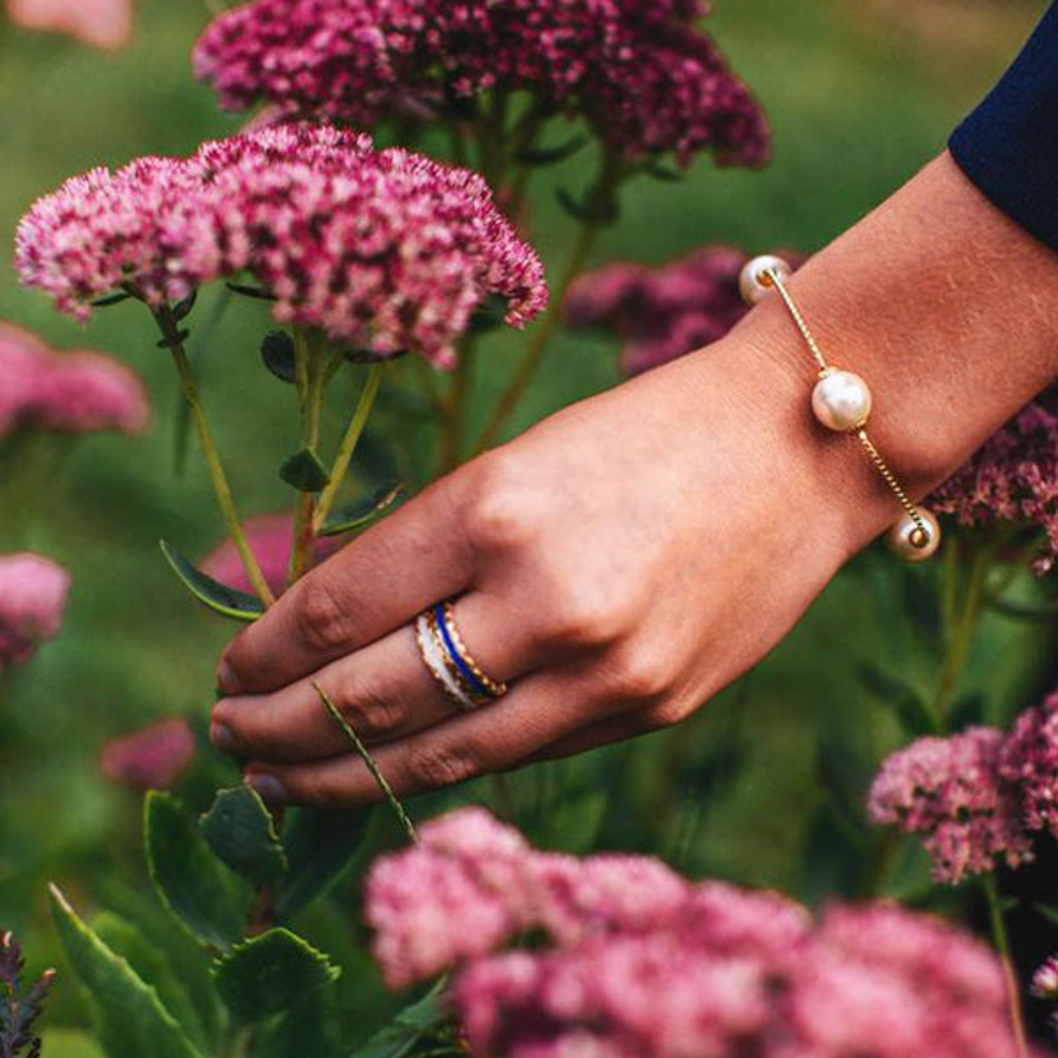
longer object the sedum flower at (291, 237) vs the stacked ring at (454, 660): sedum flower
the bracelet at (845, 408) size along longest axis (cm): 7.3
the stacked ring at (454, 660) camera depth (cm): 41.1
